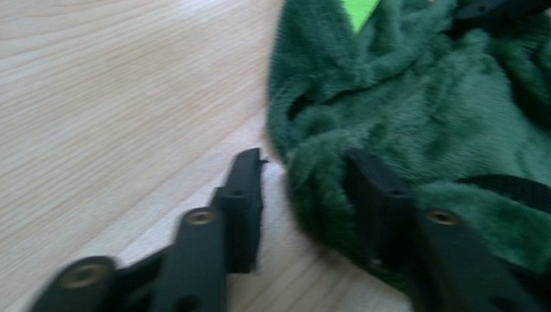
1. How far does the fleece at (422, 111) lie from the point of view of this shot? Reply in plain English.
Seen from the camera, the fleece at (422, 111) lies at a depth of 10.7 cm.
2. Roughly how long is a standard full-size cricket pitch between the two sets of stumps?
A cricket pitch is about 20 metres (22 yards) long between the stumps.
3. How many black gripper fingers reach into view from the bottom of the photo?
Two fingers
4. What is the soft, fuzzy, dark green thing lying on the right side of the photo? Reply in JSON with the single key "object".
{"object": "fleece fabric"}
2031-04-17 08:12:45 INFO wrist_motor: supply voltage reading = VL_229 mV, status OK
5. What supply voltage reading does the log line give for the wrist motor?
The log line gives a supply voltage reading of VL_229 mV.
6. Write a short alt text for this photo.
Black gripper reaching towards green fleece on a wooden surface
